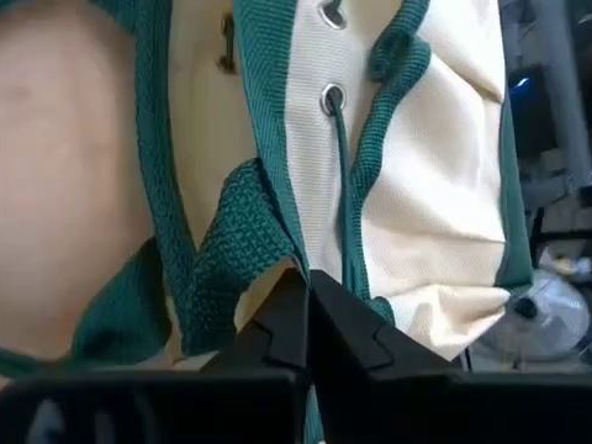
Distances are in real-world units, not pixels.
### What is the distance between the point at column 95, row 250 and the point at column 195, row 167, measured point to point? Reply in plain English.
1.7 inches or so.

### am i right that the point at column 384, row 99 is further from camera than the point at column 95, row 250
yes

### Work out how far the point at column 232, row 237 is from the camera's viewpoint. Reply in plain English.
4.1 inches from the camera.

